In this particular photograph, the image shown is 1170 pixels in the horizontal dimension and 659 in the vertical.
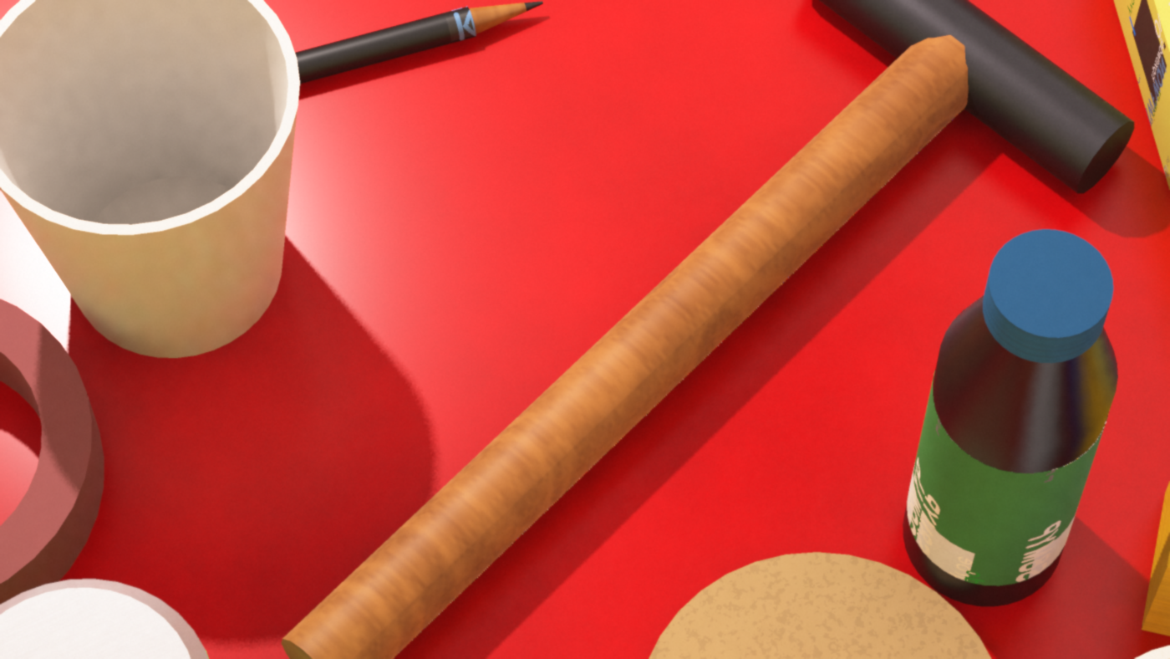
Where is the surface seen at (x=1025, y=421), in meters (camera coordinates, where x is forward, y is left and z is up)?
(0.739, -0.109, -0.023)

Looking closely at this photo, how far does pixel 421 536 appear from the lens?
0.816 meters

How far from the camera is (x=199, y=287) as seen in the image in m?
0.826

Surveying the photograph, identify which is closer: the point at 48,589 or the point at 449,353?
the point at 48,589

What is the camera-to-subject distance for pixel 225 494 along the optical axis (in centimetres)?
85.1

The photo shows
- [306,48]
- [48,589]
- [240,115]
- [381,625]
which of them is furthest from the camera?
[306,48]

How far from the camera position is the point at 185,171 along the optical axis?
894mm

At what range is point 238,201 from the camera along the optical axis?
2.595ft

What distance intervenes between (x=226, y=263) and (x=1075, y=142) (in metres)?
0.253

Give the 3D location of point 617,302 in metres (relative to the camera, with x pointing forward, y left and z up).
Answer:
(0.880, -0.009, 0.008)

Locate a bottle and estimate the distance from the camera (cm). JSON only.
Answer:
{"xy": [1013, 422], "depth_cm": 74.0}

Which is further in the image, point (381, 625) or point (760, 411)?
point (760, 411)

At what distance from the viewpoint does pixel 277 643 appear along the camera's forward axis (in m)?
0.829

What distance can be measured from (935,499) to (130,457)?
0.763ft

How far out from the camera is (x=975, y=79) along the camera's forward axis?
891 millimetres

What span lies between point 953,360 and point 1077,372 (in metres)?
0.033

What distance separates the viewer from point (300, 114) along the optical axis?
91.2cm
